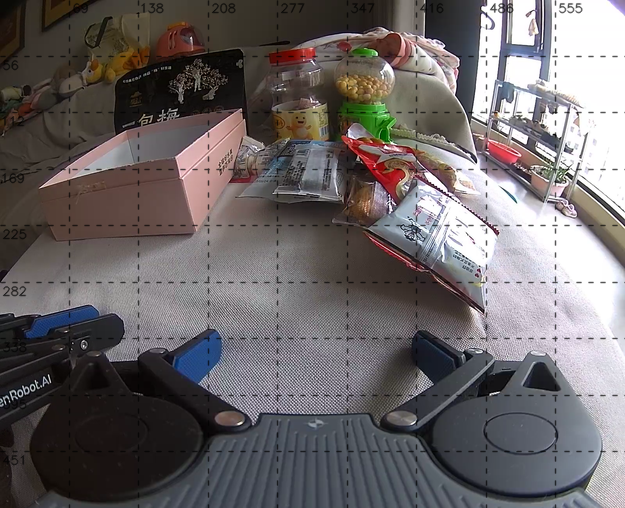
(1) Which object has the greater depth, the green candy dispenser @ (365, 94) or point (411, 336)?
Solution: Of the green candy dispenser @ (365, 94) and point (411, 336), the one farther from the camera is the green candy dispenser @ (365, 94).
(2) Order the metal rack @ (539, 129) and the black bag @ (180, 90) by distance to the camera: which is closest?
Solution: Checking the metal rack @ (539, 129) against the black bag @ (180, 90), the one with less depth is the black bag.
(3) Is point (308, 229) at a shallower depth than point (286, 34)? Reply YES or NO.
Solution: YES
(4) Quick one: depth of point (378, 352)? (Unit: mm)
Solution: The camera sees point (378, 352) at a depth of 146 millimeters.
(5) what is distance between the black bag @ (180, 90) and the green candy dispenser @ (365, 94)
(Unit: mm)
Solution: Going straight from the black bag @ (180, 90) to the green candy dispenser @ (365, 94) covers 287 millimeters.
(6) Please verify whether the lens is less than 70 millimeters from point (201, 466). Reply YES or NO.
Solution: YES
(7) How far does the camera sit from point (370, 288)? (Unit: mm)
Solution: The z-distance from the camera to point (370, 288) is 181 millimeters.
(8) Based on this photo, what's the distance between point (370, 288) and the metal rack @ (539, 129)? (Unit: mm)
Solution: Point (370, 288) and the metal rack @ (539, 129) are 2380 millimeters apart.
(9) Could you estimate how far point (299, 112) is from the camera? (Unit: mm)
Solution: From the lens, point (299, 112) is about 352 millimeters away.
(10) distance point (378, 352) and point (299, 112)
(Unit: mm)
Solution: The distance of point (378, 352) from point (299, 112) is about 327 millimeters.
